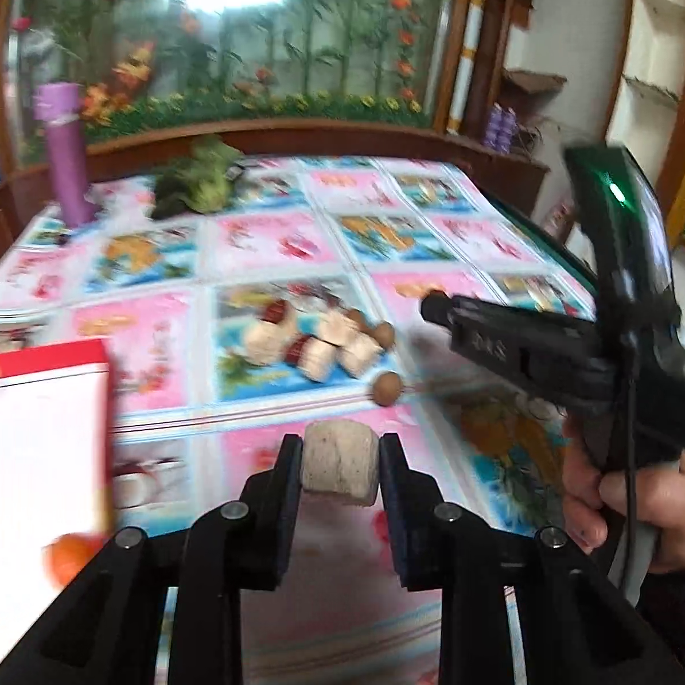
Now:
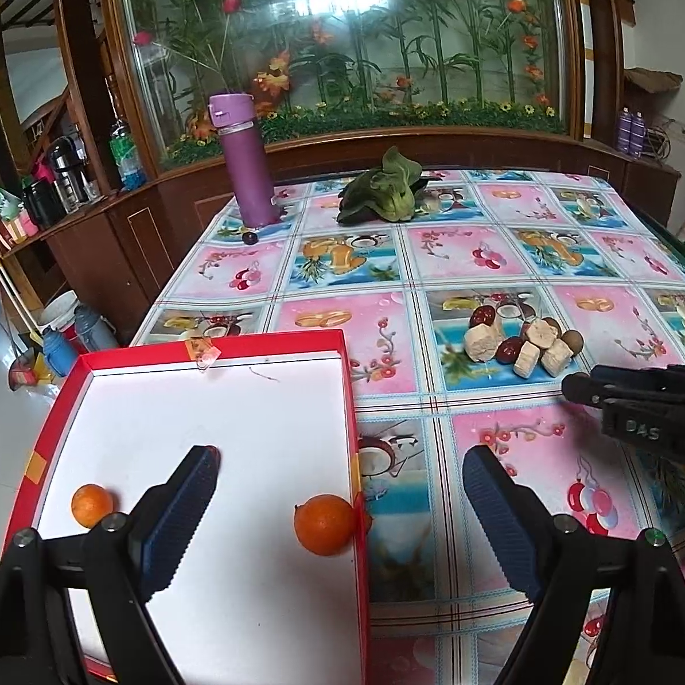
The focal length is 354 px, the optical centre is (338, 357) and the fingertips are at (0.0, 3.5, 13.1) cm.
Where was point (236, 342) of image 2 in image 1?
[12, 358]
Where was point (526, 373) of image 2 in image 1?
[318, 375]
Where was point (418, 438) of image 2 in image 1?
[182, 462]
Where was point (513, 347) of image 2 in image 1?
[299, 346]
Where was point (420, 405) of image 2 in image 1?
[187, 421]
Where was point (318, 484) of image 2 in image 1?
[70, 522]
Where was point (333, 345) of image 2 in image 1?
[97, 356]
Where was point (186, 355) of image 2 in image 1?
out of view
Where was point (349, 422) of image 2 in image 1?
[100, 445]
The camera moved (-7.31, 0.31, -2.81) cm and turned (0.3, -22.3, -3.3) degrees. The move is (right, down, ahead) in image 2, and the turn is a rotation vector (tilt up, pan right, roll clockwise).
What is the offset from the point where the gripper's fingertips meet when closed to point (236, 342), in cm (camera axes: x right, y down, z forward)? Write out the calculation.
Match in image 1: (12, 358)
Lens distortion: too large to triangulate
Depth by eye: about 28.5 cm
Right of the camera: about -8.4 cm
Down from the camera: about -1.2 cm
From the fingertips = (right, down, depth) - fingertips = (-8.4, -1.2, 28.5) - (0.0, 3.5, 13.1) = (-8.4, -4.7, 15.4) cm
If I closed now, would that point be between the fingertips? no
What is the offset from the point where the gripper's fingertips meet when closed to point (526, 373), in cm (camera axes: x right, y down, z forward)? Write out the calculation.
Match in image 1: (318, 375)
Lens distortion: too large to triangulate
Depth by eye: about 24.6 cm
Right of the camera: about 14.5 cm
Down from the camera: about 1.2 cm
From the fingertips = (right, down, depth) - fingertips = (14.5, 1.2, 24.6) - (0.0, 3.5, 13.1) = (14.5, -2.3, 11.5) cm
If I closed now, would that point be between the fingertips? no
